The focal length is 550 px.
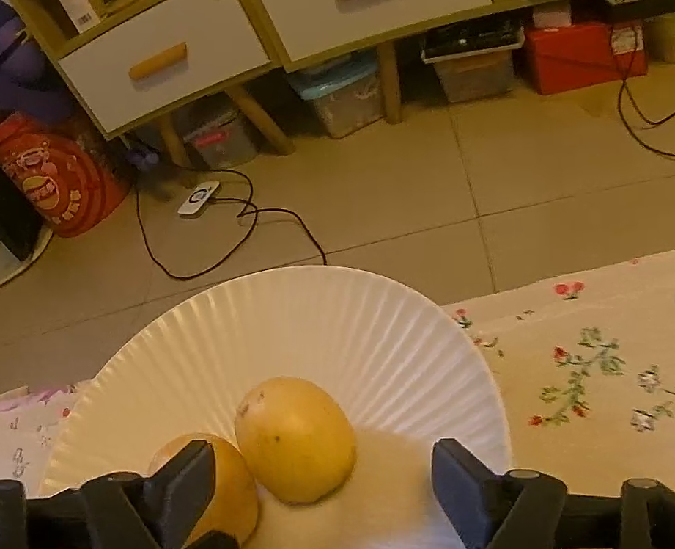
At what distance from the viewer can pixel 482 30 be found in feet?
2.842

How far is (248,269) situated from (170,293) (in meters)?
0.153

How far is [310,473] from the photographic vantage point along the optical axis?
0.194m

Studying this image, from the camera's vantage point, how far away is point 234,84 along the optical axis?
0.937 metres

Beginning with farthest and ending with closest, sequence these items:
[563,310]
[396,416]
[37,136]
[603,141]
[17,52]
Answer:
[37,136] → [17,52] → [603,141] → [563,310] → [396,416]

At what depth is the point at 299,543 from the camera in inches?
7.93

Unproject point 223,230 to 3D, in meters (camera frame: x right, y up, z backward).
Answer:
(-0.205, 0.082, -0.970)

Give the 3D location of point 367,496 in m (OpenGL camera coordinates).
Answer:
(0.012, -0.086, -0.201)

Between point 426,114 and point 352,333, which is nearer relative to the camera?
point 352,333

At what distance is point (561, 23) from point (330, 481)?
0.913m

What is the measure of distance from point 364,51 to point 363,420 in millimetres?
865

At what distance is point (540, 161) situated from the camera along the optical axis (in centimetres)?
80.2

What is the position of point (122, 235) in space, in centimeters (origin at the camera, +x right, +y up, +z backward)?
(-46.1, 9.1, -111.3)

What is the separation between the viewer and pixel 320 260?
82.3cm

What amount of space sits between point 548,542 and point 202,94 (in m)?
0.985

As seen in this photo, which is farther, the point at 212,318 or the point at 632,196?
the point at 632,196

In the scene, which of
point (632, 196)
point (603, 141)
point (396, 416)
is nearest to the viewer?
point (396, 416)

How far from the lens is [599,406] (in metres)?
0.197

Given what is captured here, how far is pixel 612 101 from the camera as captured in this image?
84.2 cm

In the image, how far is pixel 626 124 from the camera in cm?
79.0

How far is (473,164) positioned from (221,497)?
2.488ft

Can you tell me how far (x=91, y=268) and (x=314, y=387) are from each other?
3.319 ft

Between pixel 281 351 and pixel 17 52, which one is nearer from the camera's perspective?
pixel 281 351
